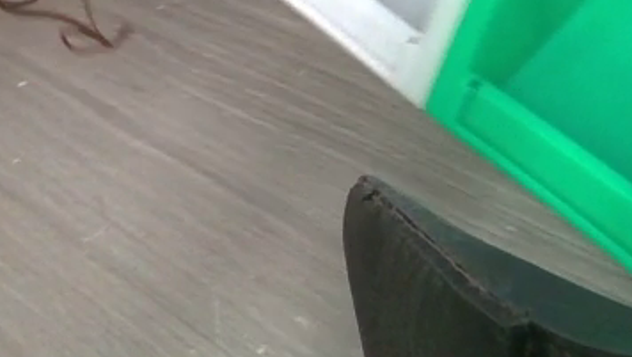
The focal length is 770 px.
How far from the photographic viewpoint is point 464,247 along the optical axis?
11.0 centimetres

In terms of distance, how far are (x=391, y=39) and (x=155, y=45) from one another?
0.141 meters

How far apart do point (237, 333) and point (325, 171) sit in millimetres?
83

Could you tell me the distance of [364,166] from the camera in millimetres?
351

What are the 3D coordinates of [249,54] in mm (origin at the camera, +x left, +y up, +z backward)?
(33, 62, -379)

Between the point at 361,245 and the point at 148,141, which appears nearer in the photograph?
the point at 361,245

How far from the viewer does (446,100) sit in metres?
0.305

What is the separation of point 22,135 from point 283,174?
0.518 ft

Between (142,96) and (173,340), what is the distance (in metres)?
0.124

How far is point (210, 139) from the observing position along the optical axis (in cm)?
37.6

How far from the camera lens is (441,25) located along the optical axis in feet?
0.950

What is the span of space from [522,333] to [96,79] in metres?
0.357

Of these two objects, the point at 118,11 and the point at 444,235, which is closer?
the point at 444,235

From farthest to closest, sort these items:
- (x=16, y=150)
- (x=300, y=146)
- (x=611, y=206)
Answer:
1. (x=16, y=150)
2. (x=300, y=146)
3. (x=611, y=206)

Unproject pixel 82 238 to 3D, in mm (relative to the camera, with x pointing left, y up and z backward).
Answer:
(120, -32, -386)

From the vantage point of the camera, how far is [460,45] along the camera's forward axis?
28.7 cm

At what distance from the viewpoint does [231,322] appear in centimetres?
35.4

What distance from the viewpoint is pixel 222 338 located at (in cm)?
35.4

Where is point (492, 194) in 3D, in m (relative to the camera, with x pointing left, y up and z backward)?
(-0.070, -0.006, -0.333)

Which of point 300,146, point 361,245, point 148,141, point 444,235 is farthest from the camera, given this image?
point 148,141

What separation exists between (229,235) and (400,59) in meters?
0.115

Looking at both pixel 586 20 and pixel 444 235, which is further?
pixel 586 20

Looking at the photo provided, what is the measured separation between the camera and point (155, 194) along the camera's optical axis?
379 mm
